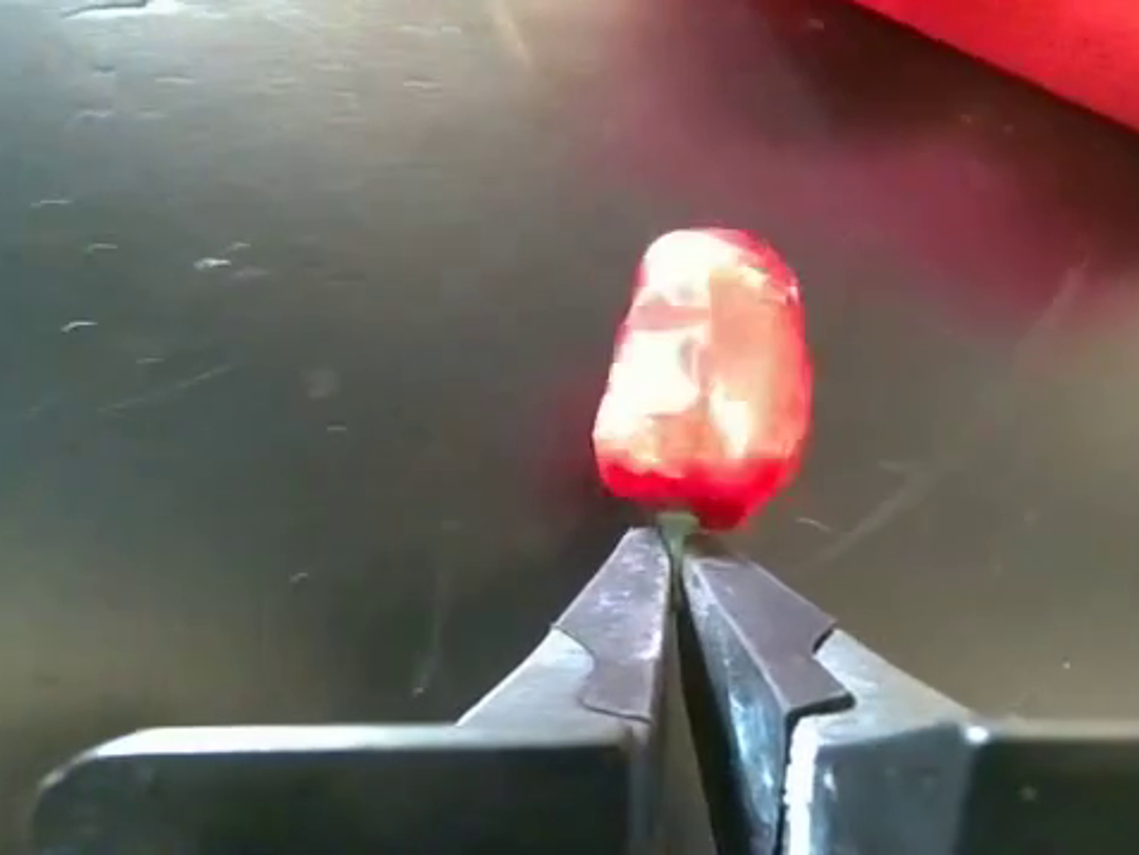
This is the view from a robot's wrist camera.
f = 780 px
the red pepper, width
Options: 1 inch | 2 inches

1 inch

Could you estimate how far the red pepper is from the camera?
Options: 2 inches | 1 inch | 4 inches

4 inches

